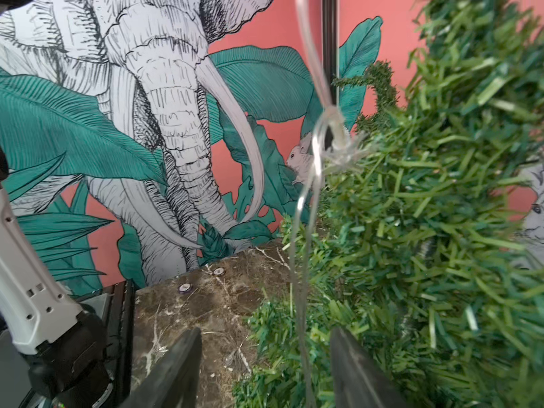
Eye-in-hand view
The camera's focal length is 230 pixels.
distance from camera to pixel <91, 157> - 0.520 m
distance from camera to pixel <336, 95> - 0.777 m
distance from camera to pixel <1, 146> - 0.445 m
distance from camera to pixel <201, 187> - 0.663 m
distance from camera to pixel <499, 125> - 0.094 m
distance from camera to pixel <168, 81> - 0.554 m
